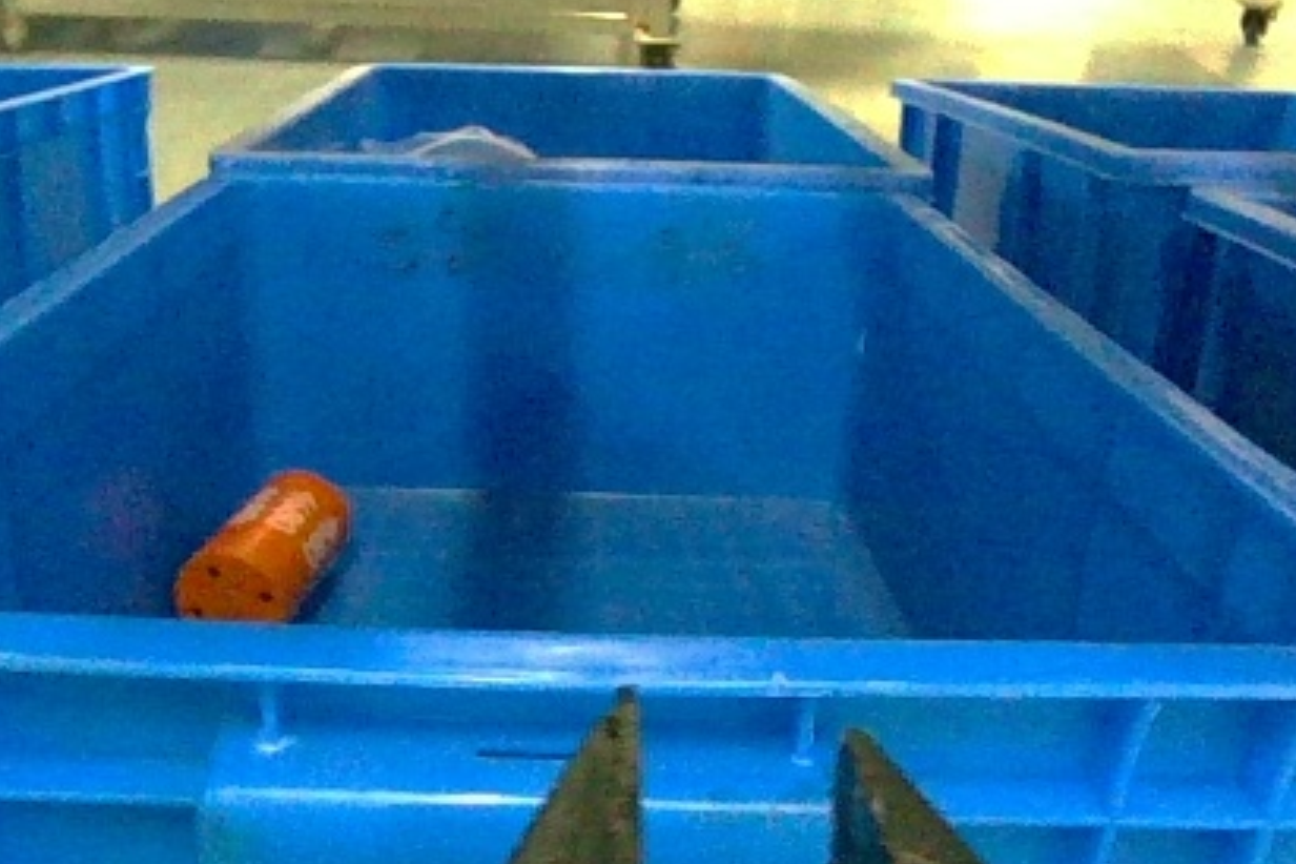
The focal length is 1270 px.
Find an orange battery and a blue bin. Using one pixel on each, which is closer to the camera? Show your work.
Orange battery: pixel (279, 543), depth ≈ 50.0 cm
Blue bin: pixel (1070, 178), depth ≈ 68.6 cm
Comparison: 50.0 < 68.6
Closer: orange battery
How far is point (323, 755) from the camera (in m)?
0.197
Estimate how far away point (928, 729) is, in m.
0.204
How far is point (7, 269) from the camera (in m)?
0.777
